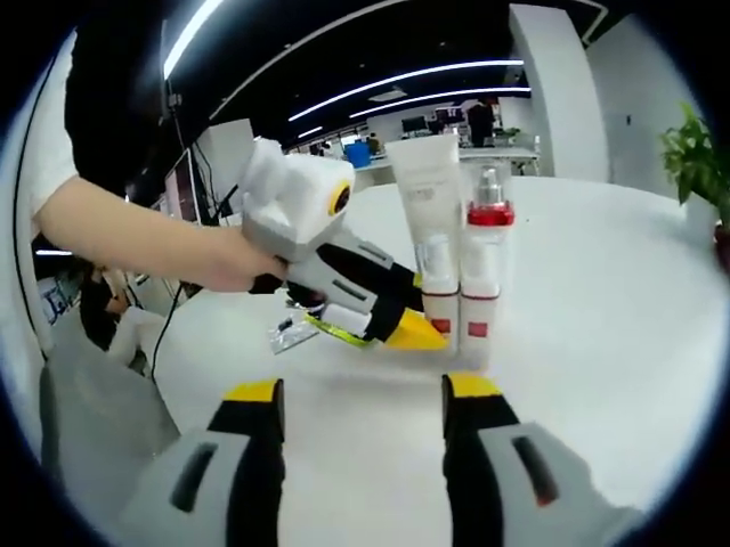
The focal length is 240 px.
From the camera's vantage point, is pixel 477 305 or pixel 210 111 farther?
pixel 210 111

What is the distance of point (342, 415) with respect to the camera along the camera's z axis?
17.7cm

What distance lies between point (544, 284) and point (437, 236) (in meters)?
0.208

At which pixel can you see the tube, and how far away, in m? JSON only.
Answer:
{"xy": [428, 194], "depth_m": 0.179}

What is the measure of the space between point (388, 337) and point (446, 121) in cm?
514.8

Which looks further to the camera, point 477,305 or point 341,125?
point 341,125

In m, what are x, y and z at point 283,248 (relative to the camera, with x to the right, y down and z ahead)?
(-0.052, -0.015, 0.152)

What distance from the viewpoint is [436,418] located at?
154 millimetres

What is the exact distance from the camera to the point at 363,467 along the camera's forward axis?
130 mm

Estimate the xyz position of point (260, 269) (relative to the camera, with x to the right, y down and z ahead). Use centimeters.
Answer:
(-7.6, -0.2, 16.8)

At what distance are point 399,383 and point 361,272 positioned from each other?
0.346 feet

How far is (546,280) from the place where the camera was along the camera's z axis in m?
0.245

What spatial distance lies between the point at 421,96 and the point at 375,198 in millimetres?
5305

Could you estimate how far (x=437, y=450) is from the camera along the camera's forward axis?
129 millimetres

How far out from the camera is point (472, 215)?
0.162 m

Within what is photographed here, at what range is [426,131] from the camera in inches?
168.74

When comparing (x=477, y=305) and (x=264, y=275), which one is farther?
(x=264, y=275)

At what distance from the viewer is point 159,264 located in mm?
144
